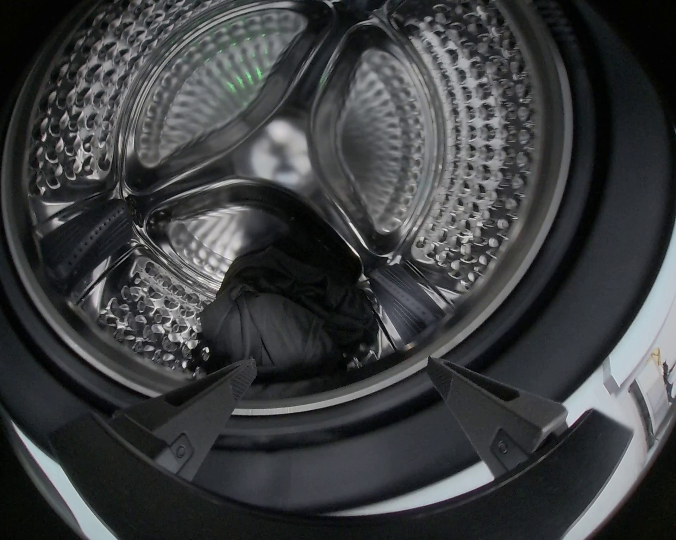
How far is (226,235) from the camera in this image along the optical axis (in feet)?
0.806

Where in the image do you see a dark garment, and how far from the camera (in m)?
(288, 317), 0.224 m

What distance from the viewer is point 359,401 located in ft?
0.355

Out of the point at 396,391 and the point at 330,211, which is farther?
the point at 330,211

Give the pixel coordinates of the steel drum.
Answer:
(457, 175)

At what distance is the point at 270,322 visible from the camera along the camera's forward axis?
21.3cm

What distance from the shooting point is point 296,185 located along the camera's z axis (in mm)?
218

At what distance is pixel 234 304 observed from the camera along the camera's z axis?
21.1 centimetres

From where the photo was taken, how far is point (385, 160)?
9.38 inches

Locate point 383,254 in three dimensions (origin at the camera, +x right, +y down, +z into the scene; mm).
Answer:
(83, -28, 331)

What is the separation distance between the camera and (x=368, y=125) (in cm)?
20.3

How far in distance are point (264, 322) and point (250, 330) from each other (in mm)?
20

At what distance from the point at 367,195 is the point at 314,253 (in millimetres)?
118

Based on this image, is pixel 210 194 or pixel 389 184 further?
pixel 389 184

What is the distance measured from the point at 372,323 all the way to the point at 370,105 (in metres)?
0.297

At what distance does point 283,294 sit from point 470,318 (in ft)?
0.715

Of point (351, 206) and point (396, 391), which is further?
point (351, 206)

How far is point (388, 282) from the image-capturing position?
0.291m

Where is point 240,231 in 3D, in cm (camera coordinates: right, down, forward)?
(-14.4, -5.5, 24.7)
